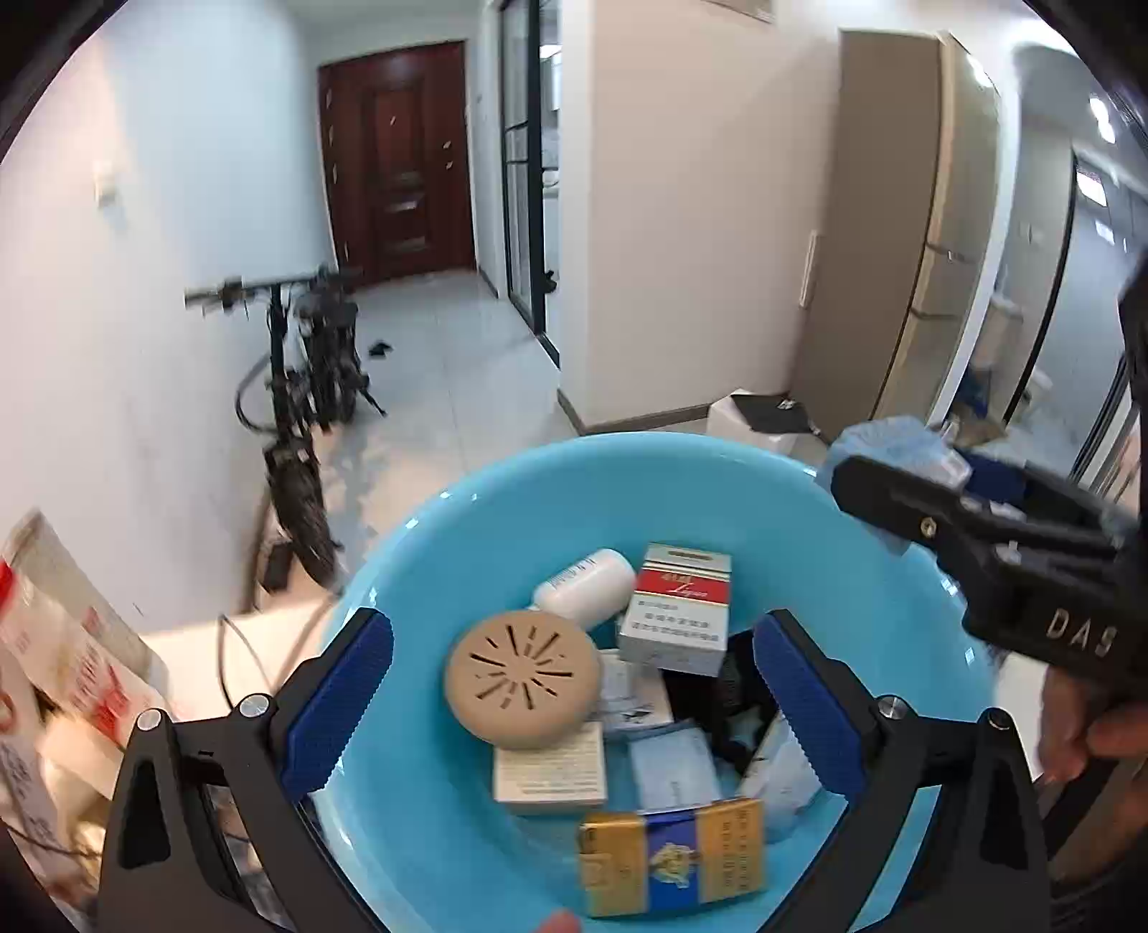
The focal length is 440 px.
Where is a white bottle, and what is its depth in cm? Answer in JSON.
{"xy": [585, 587], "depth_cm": 24.8}
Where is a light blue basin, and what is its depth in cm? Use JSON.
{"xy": [718, 496], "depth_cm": 26.3}
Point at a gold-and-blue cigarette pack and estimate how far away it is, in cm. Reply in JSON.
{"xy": [671, 856], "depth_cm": 14.0}
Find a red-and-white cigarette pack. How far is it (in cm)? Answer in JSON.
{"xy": [679, 611], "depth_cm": 22.5}
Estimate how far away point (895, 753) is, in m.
0.049
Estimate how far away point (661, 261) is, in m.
1.257
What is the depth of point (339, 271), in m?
0.922
